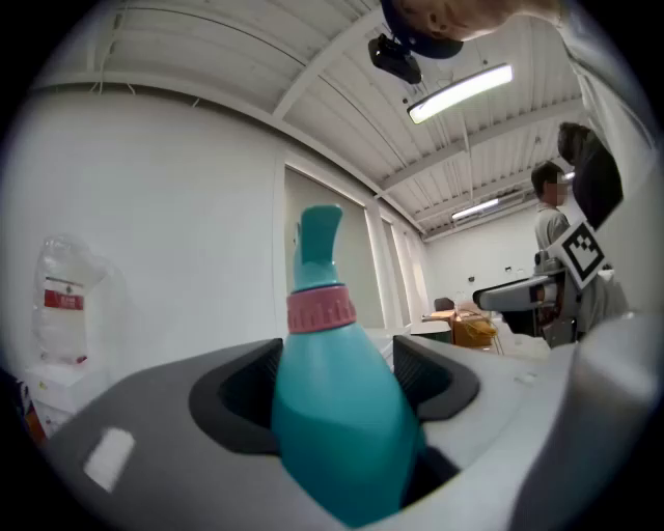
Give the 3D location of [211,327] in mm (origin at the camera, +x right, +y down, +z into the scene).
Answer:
(-591, 300, 609)

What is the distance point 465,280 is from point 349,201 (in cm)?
390.6

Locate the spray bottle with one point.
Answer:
(338, 414)

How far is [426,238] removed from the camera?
4.068 meters

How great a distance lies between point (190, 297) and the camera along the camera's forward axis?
576mm

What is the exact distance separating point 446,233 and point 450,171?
7.361 feet

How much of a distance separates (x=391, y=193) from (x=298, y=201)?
6.092ft

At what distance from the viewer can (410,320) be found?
99.40 inches

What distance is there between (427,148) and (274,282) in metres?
2.441

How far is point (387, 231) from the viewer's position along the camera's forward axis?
269.6 centimetres

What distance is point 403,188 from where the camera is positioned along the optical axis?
244.1 centimetres

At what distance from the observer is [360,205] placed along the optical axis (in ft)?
7.554

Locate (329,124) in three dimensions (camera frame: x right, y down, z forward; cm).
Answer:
(-5.0, -145.1, 130.0)

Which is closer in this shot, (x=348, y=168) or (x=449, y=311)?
(x=348, y=168)

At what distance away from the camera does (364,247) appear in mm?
2059

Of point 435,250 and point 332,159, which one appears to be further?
point 435,250

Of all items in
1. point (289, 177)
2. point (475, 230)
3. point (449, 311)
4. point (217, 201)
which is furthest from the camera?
point (475, 230)

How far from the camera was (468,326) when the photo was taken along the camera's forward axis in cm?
142.9
